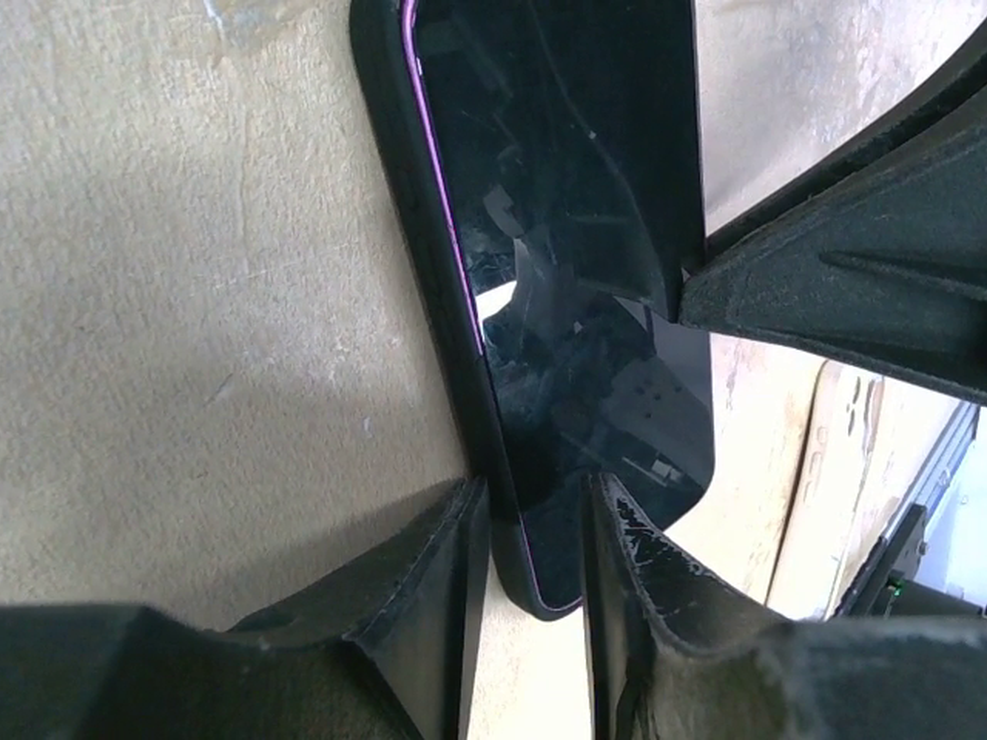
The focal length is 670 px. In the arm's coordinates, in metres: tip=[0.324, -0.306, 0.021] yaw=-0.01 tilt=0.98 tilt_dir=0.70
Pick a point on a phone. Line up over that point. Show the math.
Phone: pixel (531, 93)
Where the gripper would land: (536, 488)
Offset right in the picture ≈ -0.005 m
Offset up in the picture ≈ 0.081 m
Picture right, in the arm's axes = (cos(yaw), sin(yaw)) = (cos(-0.01), sin(-0.01)) = (1.000, -0.010)
Picture up, in the arm's axes = (-sin(yaw), cos(yaw)) = (0.010, 1.000)
Move = offset right × picture right + offset up × picture up = -0.005 × (1.000, -0.010) + 0.081 × (0.010, 1.000) = (-0.004, 0.081) m
Target = tip + move = (0.324, -0.306) + (-0.004, 0.081) = (0.320, -0.225) m
Distance to move = √((-0.004)² + 0.081²) = 0.081 m
Lined up before the move (within 0.02 m)? 0.081 ≥ 0.02, so no
